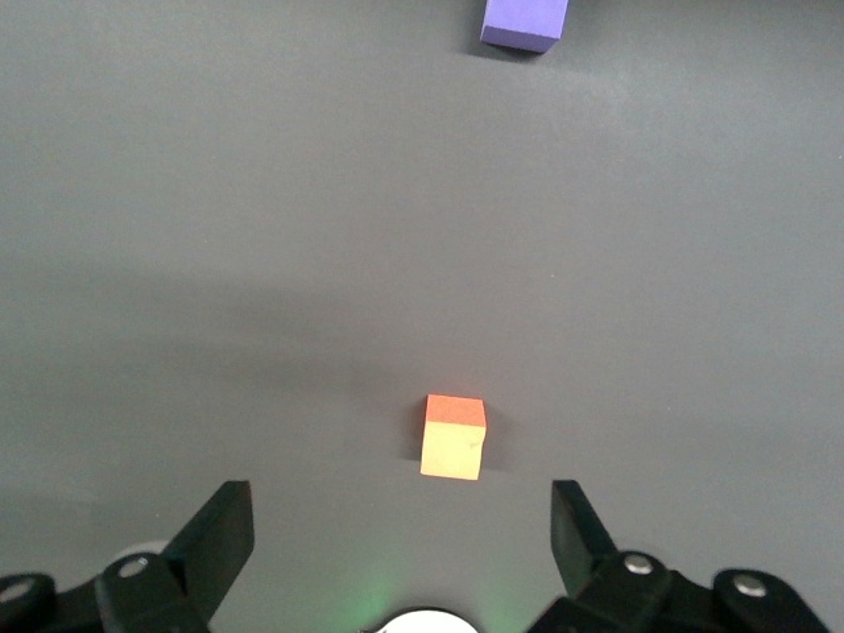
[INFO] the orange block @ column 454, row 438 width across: 61 millimetres.
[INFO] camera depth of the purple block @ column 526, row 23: 402 millimetres.
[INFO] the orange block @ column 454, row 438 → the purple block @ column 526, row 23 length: 374 millimetres.
